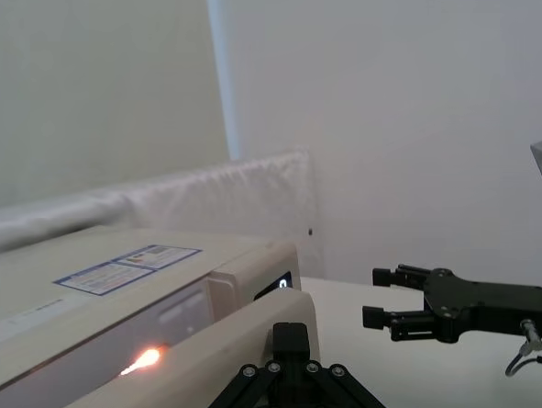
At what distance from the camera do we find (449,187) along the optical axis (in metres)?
0.796

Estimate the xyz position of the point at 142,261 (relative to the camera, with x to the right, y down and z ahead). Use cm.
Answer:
(-10.2, 4.6, 28.7)

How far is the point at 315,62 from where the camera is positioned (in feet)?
2.833

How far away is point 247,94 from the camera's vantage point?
3.143 feet

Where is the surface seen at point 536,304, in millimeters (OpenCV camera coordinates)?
(215, 81, 293)

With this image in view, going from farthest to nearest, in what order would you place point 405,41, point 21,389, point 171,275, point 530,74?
point 405,41
point 530,74
point 171,275
point 21,389

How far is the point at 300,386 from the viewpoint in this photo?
14.2 cm

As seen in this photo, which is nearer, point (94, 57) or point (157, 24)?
point (94, 57)

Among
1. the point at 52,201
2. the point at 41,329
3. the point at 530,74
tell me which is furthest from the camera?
the point at 530,74

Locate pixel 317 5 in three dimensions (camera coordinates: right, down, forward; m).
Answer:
(0.108, -0.458, 0.833)

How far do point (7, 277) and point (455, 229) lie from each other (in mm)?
812

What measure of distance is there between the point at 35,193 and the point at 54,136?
0.094 meters

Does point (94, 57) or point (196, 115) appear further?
point (196, 115)

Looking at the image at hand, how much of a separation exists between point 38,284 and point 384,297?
0.597m

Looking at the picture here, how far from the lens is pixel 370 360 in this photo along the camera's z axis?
1.726ft

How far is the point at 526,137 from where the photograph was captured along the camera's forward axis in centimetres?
71.4

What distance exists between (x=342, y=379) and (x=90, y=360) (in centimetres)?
12.3

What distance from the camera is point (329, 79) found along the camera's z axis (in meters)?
0.859

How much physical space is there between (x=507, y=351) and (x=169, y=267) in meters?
0.500

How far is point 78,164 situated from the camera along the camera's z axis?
1.940ft

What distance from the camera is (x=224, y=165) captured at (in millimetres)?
719

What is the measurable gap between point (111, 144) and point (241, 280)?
1.680ft

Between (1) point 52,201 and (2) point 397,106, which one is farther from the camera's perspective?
(2) point 397,106
